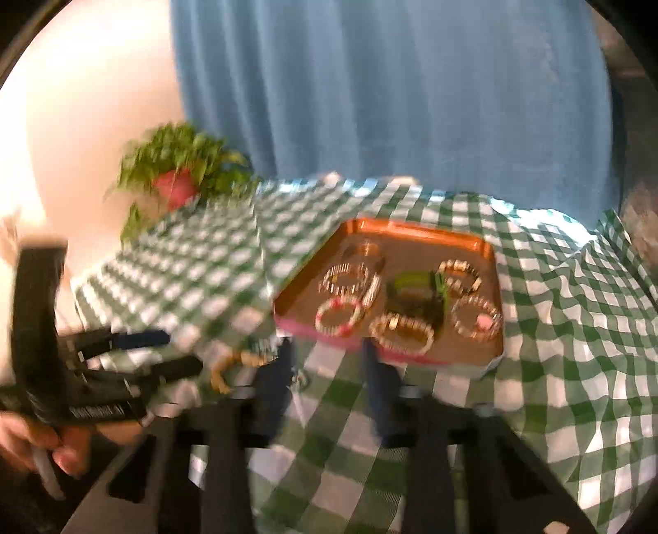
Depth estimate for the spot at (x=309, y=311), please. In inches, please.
About 11.3 in from the camera.
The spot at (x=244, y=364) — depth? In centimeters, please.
The camera is 23.2 cm from the spot at (x=244, y=364).
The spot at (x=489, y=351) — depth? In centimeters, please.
20.1 cm, roughly.
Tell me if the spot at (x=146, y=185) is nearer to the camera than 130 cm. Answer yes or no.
yes
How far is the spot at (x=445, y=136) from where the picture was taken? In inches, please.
About 16.3 in.
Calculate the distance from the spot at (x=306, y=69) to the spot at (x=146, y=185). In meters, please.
Roughly 0.567 m.
